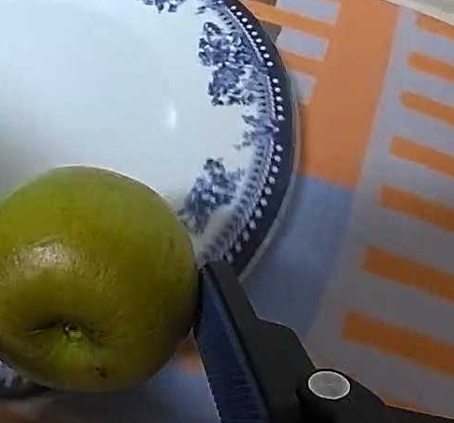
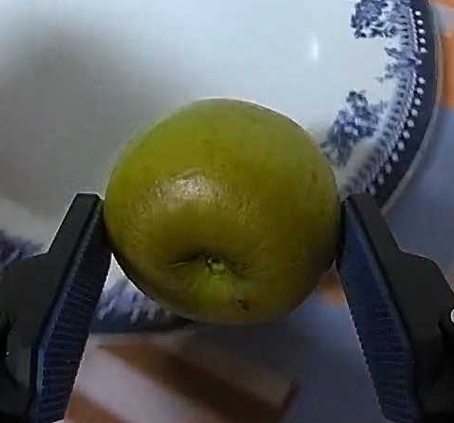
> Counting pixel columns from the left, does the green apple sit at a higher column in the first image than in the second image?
No.
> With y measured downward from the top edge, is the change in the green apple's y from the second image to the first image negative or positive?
Positive.
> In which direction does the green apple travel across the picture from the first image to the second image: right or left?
Right.
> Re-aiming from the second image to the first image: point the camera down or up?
Up.
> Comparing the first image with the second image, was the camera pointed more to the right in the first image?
Yes.
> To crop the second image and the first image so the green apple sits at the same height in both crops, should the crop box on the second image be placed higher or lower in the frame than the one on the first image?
Higher.
